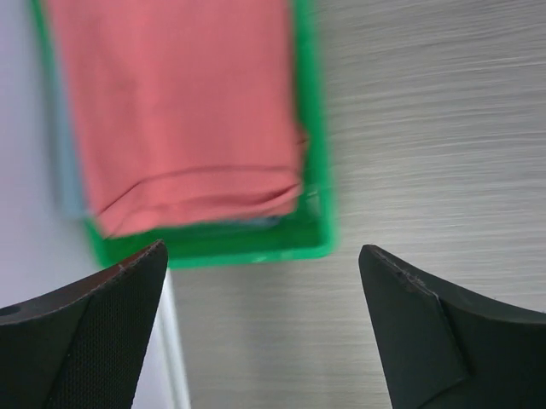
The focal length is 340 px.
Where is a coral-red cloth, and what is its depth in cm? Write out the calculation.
Position in the image: (181, 84)
Opposite edges: (74, 118), (293, 101)
Size in pixels = sqrt((293 - 74)**2 + (118 - 101)**2) = 220 px
Actual size ~ 20.6 cm
Distance = focal length * actual size / size in pixels = 340 * 20.6 / 220 = 31.8 cm
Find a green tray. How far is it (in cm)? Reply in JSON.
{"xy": [304, 234], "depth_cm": 34.5}
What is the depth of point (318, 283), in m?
0.377
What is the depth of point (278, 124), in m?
0.320
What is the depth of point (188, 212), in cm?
34.3
